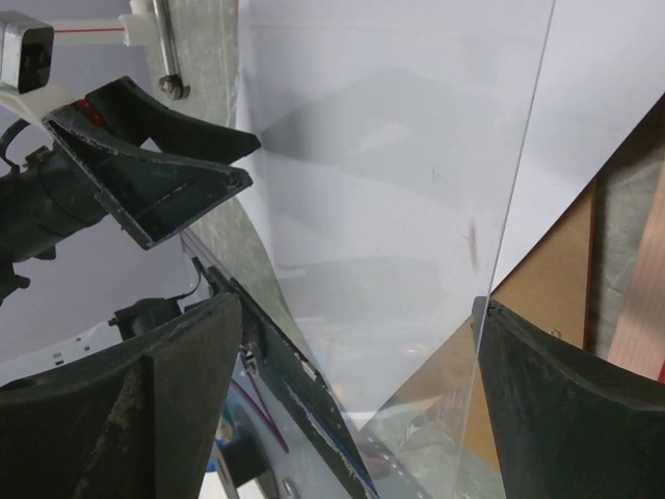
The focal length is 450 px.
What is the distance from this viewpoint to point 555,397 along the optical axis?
0.08 meters

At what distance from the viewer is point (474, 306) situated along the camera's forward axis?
223mm

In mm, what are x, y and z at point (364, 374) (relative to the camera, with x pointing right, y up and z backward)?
(26, -100, -360)

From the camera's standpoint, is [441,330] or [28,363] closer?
[441,330]

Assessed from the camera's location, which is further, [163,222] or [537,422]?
[163,222]

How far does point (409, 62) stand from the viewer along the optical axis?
21.3cm

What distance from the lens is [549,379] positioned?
3.18 inches

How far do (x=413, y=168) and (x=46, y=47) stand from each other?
264mm

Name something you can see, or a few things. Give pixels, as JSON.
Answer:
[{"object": "clear pane", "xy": [411, 261]}]

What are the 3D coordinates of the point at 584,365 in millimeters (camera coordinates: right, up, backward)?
(49, -22, -83)

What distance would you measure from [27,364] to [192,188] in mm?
355

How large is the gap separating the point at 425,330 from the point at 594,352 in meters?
0.11

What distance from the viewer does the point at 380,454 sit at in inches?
14.84

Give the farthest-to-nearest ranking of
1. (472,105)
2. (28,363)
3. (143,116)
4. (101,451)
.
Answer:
(28,363) > (143,116) > (472,105) > (101,451)

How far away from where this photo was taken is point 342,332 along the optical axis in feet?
1.22

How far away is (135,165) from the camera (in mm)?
307

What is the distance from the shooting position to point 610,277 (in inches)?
6.08

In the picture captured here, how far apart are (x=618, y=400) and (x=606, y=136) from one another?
112 millimetres
